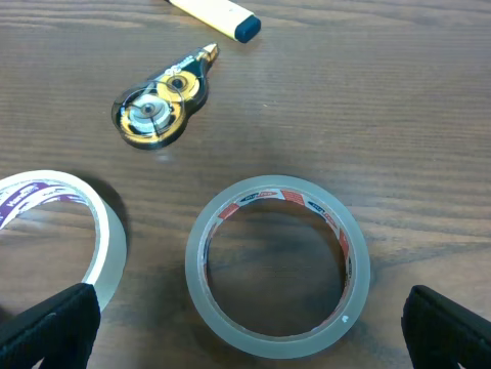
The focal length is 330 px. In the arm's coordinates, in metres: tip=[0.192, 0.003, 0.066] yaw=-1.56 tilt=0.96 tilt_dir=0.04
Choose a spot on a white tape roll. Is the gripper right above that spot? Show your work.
White tape roll: at (31, 189)
Where the gripper would land: (249, 327)
Offset right in the image ≈ -0.124 m
Offset up in the image ≈ 0.070 m
Image right, in the arm's axes = (cos(yaw), sin(yaw)) = (cos(-1.56), sin(-1.56)) = (0.011, -1.000)
Image up, in the arm's axes = (-sin(yaw), cos(yaw)) = (1.000, 0.011)
Move = offset right * image right + offset up * image up = -0.124 * (0.011, -1.000) + 0.070 * (1.000, 0.011) = (0.069, 0.125) m
Goal = tip + move = (0.192, 0.003) + (0.069, 0.125) = (0.261, 0.128) m
Length of the move = sqrt(0.069^2 + 0.125^2) = 0.143 m
Lined up (within 0.02 m)? 0.143 >= 0.02, so no
